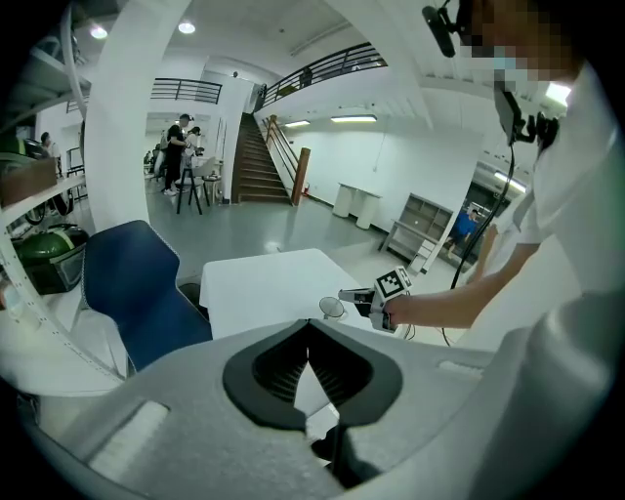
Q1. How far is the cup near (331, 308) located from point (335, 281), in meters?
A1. 0.251 m

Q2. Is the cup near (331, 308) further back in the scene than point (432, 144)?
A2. No

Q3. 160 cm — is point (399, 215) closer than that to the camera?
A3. No

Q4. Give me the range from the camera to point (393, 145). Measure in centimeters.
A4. 250.0 cm

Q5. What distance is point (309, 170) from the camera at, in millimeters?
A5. 4319 mm

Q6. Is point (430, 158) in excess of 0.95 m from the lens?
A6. Yes

